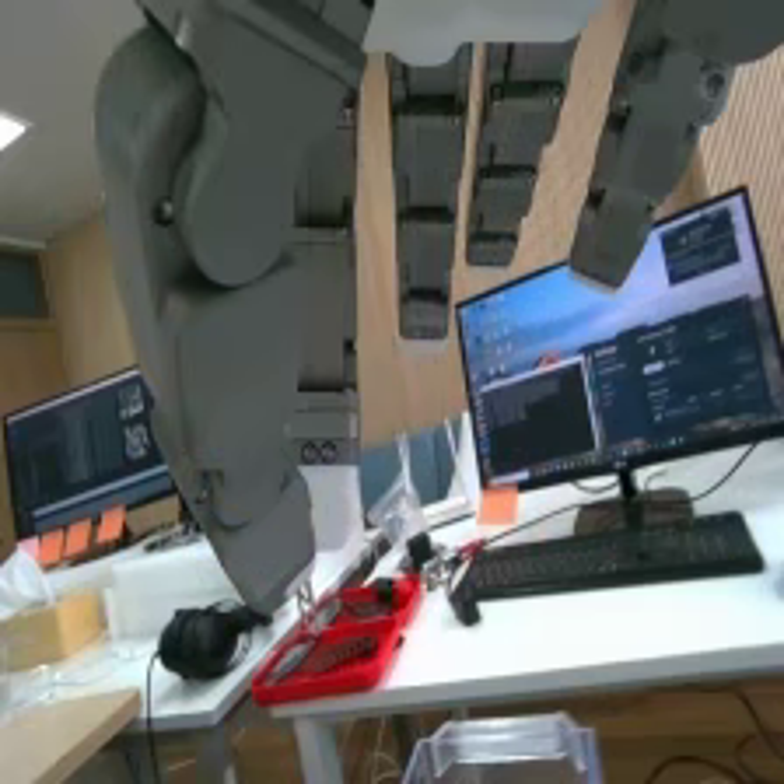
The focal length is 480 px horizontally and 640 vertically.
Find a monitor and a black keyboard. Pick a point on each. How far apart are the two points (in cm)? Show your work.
Monitor: at (92, 449), depth ≈ 148.8 cm
Black keyboard: at (715, 544), depth ≈ 67.9 cm
Difference in the image plane ≈ 140.7 cm
Depth difference = 148.8 - 67.9 = 80.9 cm
Total distance = √(difference in the image plane² + depth difference²) = √(140.7² + 80.9²) = 162.3 cm
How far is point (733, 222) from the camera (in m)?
0.810
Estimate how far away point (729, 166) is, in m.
2.068
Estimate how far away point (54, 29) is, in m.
2.753
